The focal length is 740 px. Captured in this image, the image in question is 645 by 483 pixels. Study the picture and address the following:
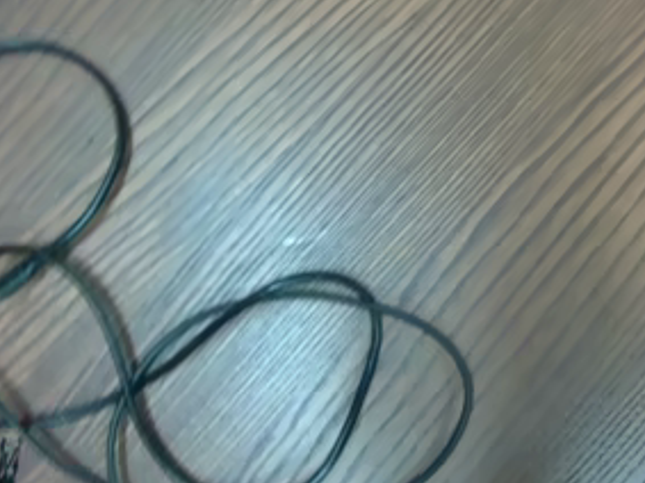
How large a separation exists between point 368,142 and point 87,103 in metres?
0.150

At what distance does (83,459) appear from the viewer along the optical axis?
15.22 inches

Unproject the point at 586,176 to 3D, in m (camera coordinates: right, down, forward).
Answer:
(0.138, -0.034, 0.375)

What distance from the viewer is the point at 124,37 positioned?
15.73 inches

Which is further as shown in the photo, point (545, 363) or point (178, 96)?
point (178, 96)

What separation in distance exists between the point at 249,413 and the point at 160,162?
0.137m

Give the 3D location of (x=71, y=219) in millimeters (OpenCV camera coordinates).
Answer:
(-129, -12, 395)

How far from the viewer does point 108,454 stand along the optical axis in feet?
1.264

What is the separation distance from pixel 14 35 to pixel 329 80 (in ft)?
0.562

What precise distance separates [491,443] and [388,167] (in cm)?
14.9

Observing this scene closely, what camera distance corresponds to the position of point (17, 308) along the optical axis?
394mm

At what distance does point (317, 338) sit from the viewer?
14.99 inches

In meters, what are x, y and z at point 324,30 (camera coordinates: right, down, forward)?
(0.002, -0.112, 0.391)

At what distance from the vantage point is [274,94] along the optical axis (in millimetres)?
391

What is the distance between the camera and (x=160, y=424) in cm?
38.4

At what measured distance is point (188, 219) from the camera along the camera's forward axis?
390 mm

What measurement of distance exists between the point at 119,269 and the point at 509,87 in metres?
0.224

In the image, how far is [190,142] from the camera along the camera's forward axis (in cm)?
39.3

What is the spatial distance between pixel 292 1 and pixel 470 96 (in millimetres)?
108
